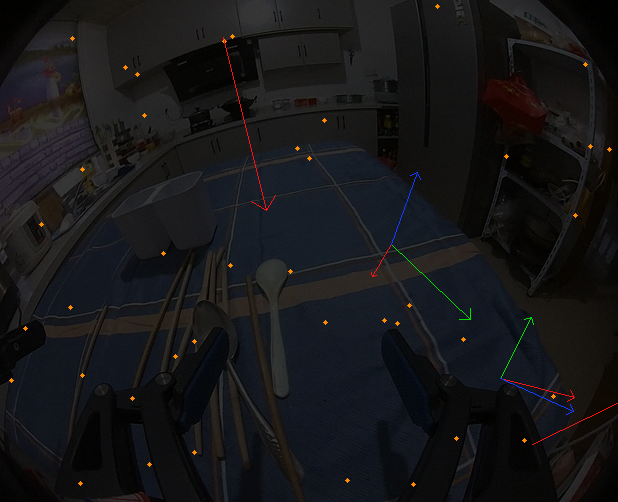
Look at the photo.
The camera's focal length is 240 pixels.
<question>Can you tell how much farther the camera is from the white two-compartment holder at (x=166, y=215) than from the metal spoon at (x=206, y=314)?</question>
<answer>74 millimetres</answer>
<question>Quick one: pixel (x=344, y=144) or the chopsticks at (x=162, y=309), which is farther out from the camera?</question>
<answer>Pixel (x=344, y=144)</answer>
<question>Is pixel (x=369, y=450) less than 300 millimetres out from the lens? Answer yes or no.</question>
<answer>Yes</answer>
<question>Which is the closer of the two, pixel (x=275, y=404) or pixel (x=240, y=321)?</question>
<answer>Pixel (x=275, y=404)</answer>
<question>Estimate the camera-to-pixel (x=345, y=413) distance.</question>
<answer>149 millimetres</answer>
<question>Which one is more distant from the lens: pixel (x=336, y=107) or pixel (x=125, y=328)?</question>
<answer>Pixel (x=336, y=107)</answer>
